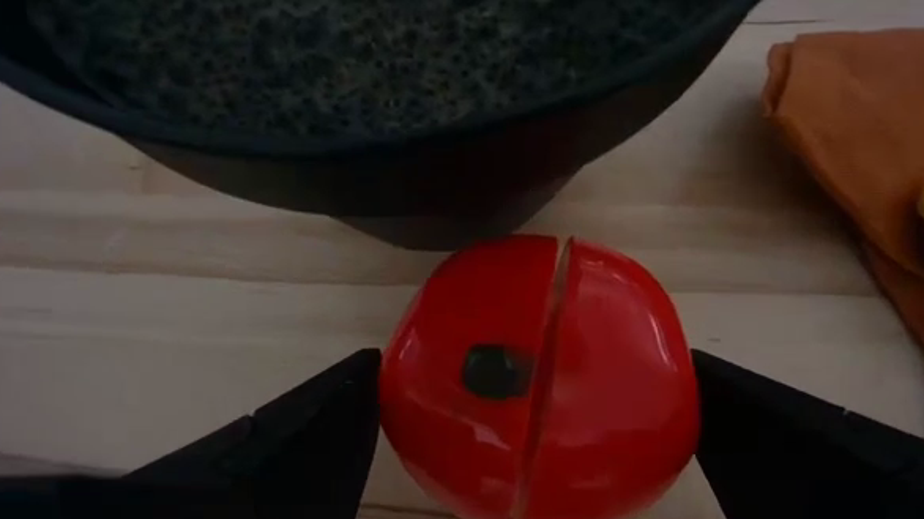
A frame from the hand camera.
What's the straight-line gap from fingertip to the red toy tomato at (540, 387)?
0.023m.
